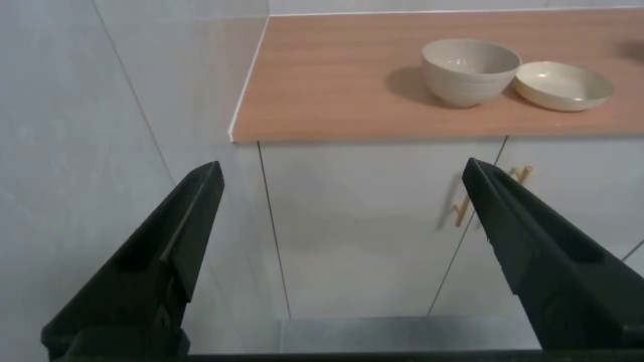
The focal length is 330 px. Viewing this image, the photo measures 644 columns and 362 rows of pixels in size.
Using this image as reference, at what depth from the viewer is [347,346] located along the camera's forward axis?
3.219 feet
